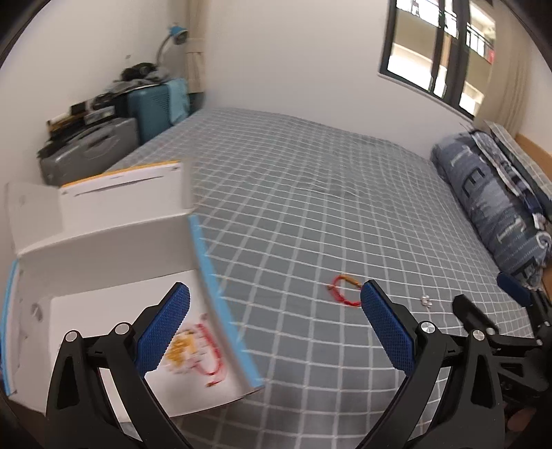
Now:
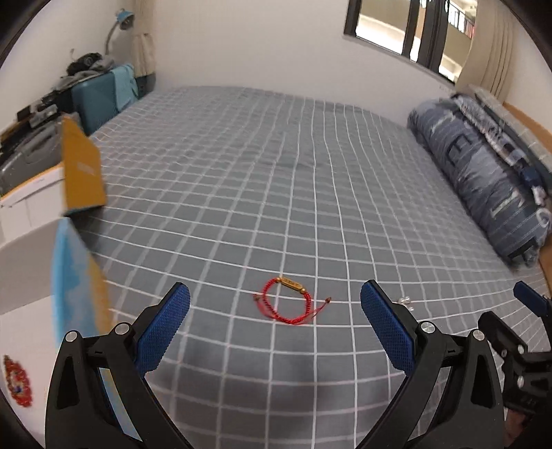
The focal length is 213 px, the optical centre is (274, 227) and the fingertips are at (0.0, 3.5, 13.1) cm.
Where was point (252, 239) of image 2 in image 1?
[320, 248]
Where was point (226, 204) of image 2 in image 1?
[297, 221]
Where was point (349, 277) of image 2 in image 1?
[388, 280]
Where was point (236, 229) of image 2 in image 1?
[306, 240]
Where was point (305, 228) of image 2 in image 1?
[355, 243]
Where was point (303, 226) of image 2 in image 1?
[354, 241]
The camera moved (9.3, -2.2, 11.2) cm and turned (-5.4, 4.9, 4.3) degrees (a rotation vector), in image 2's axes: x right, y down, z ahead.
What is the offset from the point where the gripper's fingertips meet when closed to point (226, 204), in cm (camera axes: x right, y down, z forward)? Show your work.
In image 1: (297, 221)
Lens distortion: small
Without the rotation = (297, 221) rotated by (5.4, -4.9, -4.3) degrees = (278, 200)
Disparity in x = 278 - 226 = 52 px
Pixels from centre = 278 - 274 = 4 px
Depth = (focal length * move right - pixels from centre * move ahead) / disparity = (213 * 9.3 - 4 * 11.2) / 52 = (1980.9 - 44.8) / 52 = 1936.1 / 52 = 37.2 cm
Right of the camera ~ -8.6 cm
Down from the camera ~ -4.0 cm
From the fingertips = (right, down, depth) - fingertips = (-8.6, -4.0, 37.2) - (0.0, 3.5, 13.1) = (-8.6, -7.5, 24.1) cm
Is that point where the fingertips would close? no
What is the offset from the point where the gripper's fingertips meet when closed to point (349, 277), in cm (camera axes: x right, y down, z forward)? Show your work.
In image 1: (388, 280)
Lens distortion: too large to triangulate
Depth ~ 29.4 cm
Right of the camera ~ 11.0 cm
Down from the camera ~ 7.4 cm
From the fingertips = (right, down, depth) - fingertips = (11.0, 7.4, 29.4) - (0.0, 3.5, 13.1) = (11.0, 3.9, 16.3) cm
Is that point where the fingertips would close? no
